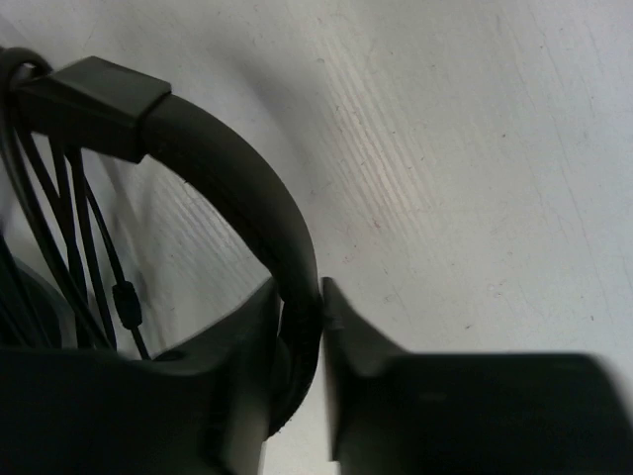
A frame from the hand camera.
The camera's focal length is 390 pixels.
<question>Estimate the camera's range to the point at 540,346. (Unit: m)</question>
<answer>About 0.213 metres from the camera.</answer>
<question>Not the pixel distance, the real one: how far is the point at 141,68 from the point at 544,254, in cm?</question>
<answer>Best guess: 20.3 centimetres.</answer>
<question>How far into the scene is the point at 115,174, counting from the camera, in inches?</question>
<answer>Its depth is about 6.6 inches.</answer>
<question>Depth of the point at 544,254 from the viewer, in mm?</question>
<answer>The depth is 193 millimetres.</answer>
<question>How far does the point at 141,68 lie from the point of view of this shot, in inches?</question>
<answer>It's roughly 6.0 inches from the lens.</answer>
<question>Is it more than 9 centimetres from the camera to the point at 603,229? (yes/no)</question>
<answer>Yes.</answer>
